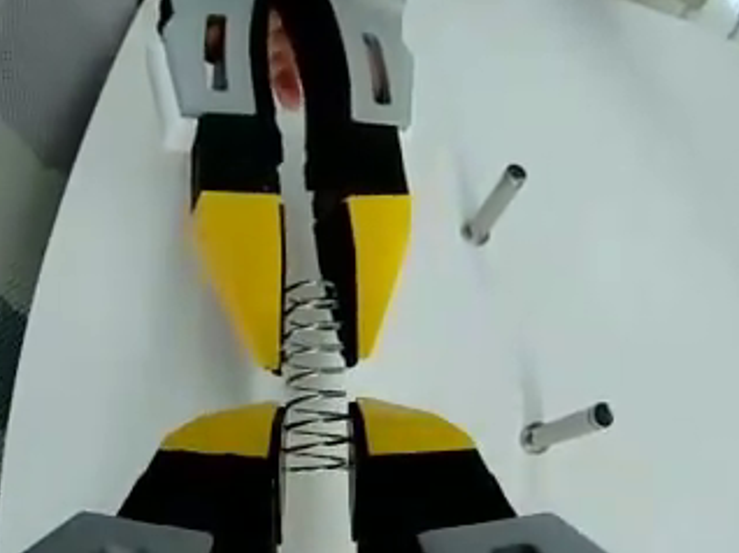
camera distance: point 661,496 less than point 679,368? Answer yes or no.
Yes.
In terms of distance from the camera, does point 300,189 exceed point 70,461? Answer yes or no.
Yes.
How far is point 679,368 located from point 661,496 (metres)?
0.082 m.
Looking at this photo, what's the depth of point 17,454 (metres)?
0.172 m.
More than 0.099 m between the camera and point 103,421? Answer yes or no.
Yes.
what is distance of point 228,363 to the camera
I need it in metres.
0.217 m.
